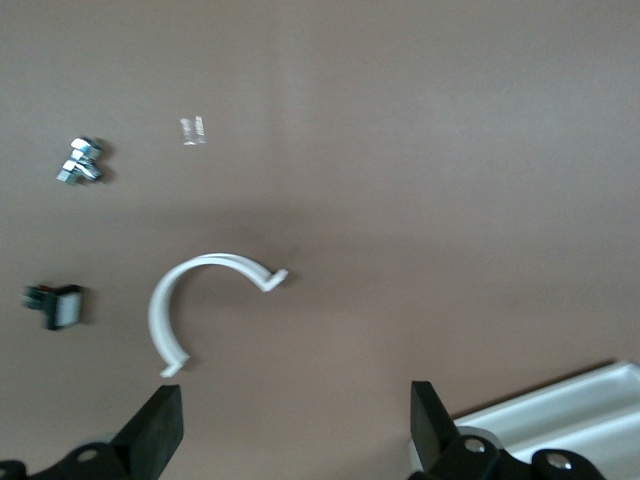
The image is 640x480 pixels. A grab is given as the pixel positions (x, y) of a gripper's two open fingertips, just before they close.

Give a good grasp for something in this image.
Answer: [[170, 262], [188, 281]]

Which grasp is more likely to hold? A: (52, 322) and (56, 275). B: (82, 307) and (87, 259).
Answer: A

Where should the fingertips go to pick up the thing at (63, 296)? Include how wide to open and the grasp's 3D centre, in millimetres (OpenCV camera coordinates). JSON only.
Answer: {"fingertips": [[58, 274], [61, 332]], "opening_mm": 77, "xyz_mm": [-327, 74, 478]}

